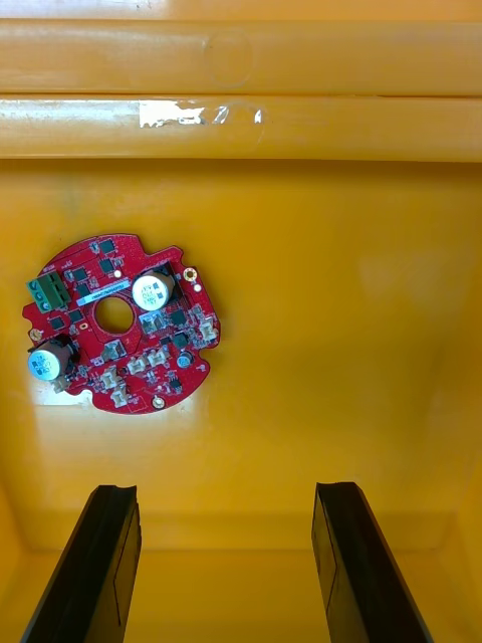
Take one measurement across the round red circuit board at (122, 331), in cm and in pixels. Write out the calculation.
Actual size ≈ 9.1 cm
Edge pixels: (84, 240), (155, 410)
Apparent size = √((155 - 84)² + (410 - 240)²) = 184 px
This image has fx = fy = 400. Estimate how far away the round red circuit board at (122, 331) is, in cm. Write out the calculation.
Distance from the camera = focal length × actual size / apparent size = 400 × 9.1 / 184 = 19.8 cm
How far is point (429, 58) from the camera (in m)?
0.09
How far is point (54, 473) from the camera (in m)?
0.25
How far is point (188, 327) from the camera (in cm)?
18.6
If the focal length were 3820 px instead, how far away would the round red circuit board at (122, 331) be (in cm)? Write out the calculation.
Distance from the camera = focal length × actual size / apparent size = 3820 × 9.1 / 184 = 188.9 cm
